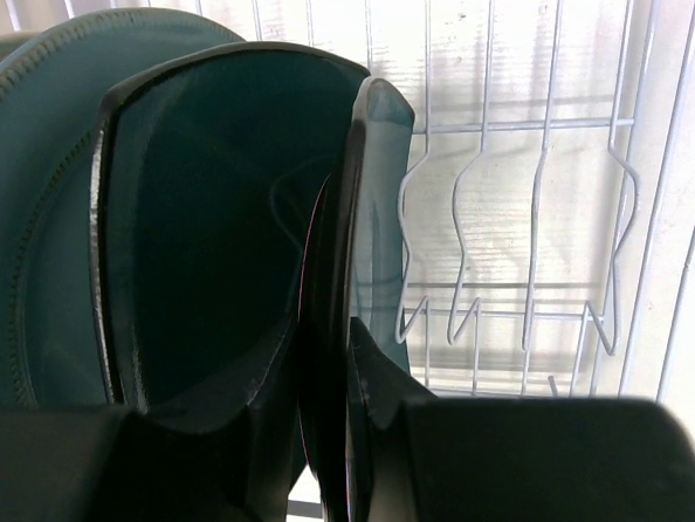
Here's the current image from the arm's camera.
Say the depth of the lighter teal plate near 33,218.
12.1 centimetres
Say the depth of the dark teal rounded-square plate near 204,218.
14.3 centimetres
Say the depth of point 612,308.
28.6 centimetres
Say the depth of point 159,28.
15.3 centimetres
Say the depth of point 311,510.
39.6 centimetres
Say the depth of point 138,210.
10.9 centimetres
